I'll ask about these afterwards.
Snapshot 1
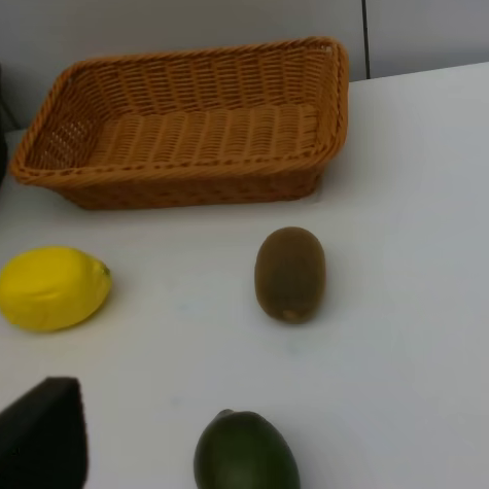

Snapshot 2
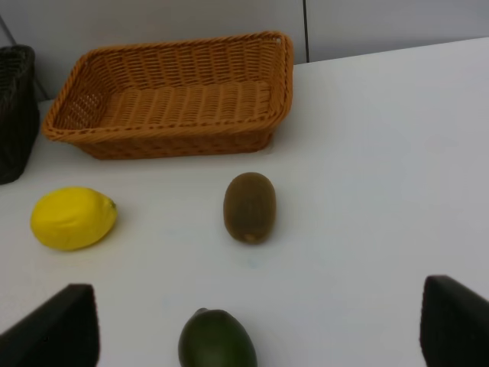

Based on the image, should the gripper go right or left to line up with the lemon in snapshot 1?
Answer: left
